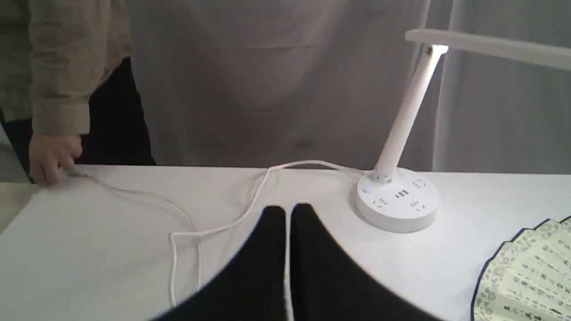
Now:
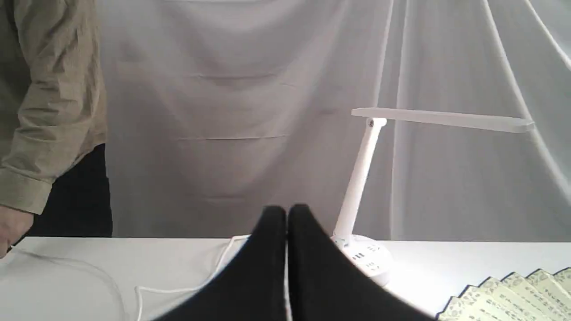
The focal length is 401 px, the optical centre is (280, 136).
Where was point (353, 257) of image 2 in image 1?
[396, 195]
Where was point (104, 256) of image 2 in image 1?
[138, 185]
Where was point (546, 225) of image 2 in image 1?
out of view
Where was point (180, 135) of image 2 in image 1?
[210, 44]
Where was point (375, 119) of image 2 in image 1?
[435, 47]
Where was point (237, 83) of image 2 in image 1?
out of view
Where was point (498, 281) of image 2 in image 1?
[558, 224]
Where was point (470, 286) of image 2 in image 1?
[525, 229]
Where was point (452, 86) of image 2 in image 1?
out of view
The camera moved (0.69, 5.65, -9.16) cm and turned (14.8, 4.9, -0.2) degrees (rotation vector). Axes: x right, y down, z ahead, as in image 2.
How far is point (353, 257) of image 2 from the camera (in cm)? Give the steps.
In image 1: (396, 195)
Lens distortion: small
With the camera's turn undone = (396, 195) rotated by (-14.8, -4.9, 0.2) degrees = (366, 305)
Shift in y = 305 − 257 = 48 px
Pixels from centre = 305 − 136 = 169 px
Depth = (focal length × move down − pixels from centre × move ahead) / shift = (401 × 5.65 − 169 × (-9.16)) / 48 = (2265.65 − (-1548.04)) / 48 = 3813.69 / 48 = 79.5 cm
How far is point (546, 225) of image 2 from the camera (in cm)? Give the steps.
In image 1: out of view, so can't triangulate
Estimated depth ≈ 162.4 cm
